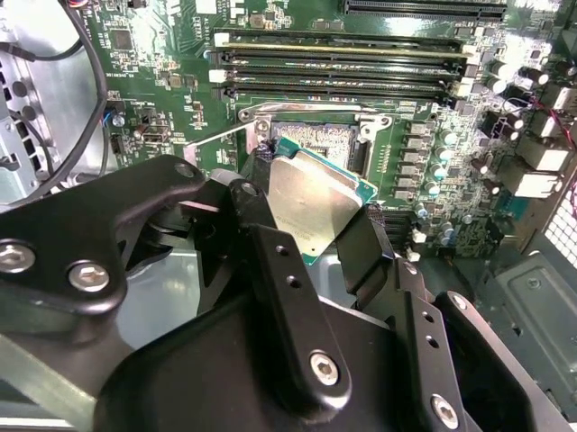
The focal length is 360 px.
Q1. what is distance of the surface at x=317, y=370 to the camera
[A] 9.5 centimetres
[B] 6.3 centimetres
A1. B

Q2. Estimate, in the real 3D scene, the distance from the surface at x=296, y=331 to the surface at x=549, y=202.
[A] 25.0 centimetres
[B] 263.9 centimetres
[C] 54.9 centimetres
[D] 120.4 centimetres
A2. A

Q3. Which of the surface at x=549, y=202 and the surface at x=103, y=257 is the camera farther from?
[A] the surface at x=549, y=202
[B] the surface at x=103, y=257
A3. A

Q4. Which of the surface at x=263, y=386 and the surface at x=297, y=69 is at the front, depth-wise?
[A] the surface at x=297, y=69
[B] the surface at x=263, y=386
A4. B

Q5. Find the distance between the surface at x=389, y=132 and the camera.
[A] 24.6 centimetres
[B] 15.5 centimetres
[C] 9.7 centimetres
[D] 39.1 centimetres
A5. A

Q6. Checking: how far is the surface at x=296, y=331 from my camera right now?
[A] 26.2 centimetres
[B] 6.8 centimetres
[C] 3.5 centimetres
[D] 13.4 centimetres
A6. B

